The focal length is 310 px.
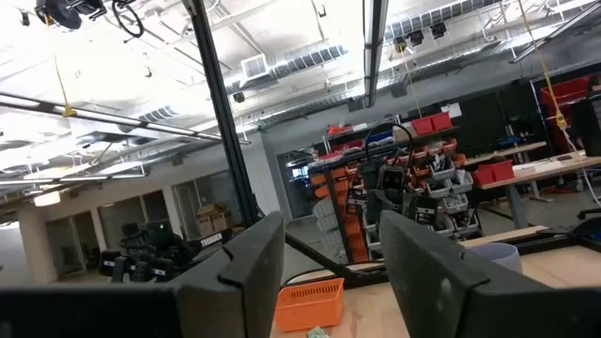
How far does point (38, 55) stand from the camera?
8.664 feet

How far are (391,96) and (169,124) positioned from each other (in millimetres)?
3445

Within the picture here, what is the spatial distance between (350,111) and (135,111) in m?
3.111

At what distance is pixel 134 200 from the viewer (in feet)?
15.911

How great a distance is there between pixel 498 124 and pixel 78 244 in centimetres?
652.2

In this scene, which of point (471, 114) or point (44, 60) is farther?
point (471, 114)

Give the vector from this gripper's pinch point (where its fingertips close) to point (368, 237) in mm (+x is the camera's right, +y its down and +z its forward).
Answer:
(538, 528, 2406)

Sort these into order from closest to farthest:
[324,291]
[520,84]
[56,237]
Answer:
1. [324,291]
2. [520,84]
3. [56,237]

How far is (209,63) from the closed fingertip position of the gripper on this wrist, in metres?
0.752

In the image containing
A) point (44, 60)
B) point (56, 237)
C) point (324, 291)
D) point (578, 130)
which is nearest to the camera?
point (324, 291)

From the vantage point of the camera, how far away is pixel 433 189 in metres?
2.198

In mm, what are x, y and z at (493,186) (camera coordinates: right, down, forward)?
(1315, 106, 2078)

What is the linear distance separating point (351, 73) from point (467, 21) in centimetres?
159.0

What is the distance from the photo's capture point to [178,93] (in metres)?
3.959

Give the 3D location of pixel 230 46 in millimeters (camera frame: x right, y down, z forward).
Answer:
(-779, -1353, 3295)

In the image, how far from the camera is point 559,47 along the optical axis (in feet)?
14.245

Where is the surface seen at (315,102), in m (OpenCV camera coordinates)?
(0.211, -1.044, 4.668)

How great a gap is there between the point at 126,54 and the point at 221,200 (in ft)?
8.217

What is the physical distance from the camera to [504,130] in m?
4.275

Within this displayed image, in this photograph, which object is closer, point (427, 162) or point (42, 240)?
point (427, 162)

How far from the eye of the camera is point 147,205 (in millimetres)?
4848

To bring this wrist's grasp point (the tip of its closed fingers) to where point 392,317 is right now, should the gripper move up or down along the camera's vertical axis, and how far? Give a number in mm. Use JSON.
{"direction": "down", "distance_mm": 256}

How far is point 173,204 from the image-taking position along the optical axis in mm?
4848

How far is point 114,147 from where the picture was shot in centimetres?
463.1

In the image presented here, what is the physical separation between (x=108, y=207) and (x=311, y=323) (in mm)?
5273

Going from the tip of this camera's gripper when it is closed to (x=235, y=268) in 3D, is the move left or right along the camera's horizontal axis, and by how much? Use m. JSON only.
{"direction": "left", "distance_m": 0.025}

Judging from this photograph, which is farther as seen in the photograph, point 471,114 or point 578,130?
point 471,114
